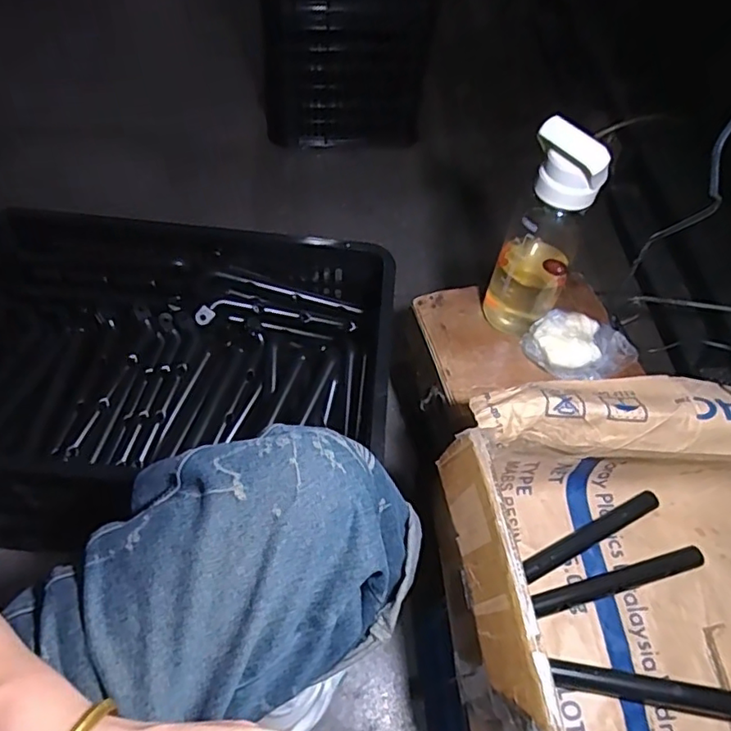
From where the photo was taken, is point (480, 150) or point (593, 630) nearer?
point (593, 630)

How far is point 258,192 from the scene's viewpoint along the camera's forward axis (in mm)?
1423

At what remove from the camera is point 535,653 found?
458 millimetres

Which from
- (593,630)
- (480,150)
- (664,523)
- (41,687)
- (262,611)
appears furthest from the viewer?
(480,150)

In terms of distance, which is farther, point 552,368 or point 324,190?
point 324,190

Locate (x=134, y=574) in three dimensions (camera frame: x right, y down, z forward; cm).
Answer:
(-16.4, 14.9, 41.6)

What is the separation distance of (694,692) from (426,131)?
1179mm

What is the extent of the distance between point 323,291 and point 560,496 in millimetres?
414

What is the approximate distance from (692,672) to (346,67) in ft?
3.85

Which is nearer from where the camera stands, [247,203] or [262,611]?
[262,611]

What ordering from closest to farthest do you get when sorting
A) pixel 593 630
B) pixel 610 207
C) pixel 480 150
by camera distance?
pixel 593 630, pixel 610 207, pixel 480 150

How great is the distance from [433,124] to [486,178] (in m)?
0.18

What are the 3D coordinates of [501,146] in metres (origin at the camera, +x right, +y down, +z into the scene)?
(0.318, -0.514, 1.366)

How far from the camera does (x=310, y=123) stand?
1301 mm

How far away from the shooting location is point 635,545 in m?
0.64

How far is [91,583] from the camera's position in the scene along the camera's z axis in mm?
424

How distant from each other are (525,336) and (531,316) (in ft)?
0.09

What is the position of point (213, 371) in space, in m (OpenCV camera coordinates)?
(-0.195, 0.008, 0.746)

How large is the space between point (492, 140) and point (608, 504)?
97.6 centimetres

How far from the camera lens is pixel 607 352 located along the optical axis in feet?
2.40

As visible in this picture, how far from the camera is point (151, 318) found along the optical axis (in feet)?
2.44

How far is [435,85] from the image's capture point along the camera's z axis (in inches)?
50.46

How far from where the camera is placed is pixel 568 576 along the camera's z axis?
62.0 cm
